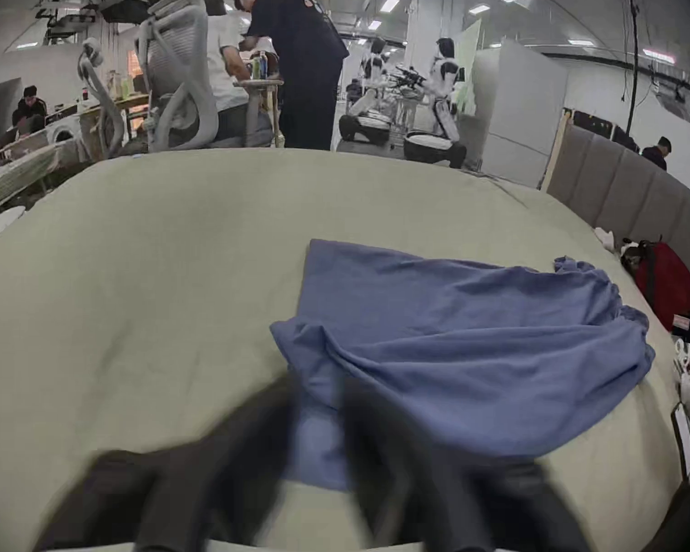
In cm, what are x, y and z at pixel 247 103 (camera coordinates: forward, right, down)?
(84.7, -38.2, -70.5)

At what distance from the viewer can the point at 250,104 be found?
2.794ft

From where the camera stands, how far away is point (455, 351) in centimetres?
23.2

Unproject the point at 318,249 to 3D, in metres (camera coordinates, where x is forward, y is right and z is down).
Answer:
(0.345, -0.035, -0.036)

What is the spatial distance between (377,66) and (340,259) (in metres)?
3.587

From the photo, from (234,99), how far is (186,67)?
24.7 cm

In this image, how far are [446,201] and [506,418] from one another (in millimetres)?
518

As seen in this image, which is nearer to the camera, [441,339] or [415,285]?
[441,339]

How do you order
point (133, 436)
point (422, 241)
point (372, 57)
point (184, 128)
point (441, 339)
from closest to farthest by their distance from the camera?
point (133, 436)
point (441, 339)
point (422, 241)
point (184, 128)
point (372, 57)

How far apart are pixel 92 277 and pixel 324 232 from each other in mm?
351

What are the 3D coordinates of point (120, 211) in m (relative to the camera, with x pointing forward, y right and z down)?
(0.375, -0.448, -0.126)

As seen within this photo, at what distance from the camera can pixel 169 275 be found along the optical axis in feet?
0.881

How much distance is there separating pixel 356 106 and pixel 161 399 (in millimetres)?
3866

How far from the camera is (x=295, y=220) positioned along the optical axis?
406mm

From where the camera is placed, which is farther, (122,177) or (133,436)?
(122,177)

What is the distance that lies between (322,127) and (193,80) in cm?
74.8

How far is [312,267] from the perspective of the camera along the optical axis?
1.031 feet

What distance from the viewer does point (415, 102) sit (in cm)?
297.2

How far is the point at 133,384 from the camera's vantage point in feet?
0.522

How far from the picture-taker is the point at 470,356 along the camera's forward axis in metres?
0.232

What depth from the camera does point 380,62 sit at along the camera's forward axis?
262.2 cm

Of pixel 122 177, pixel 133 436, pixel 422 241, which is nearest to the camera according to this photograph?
pixel 133 436

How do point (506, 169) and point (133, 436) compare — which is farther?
point (506, 169)
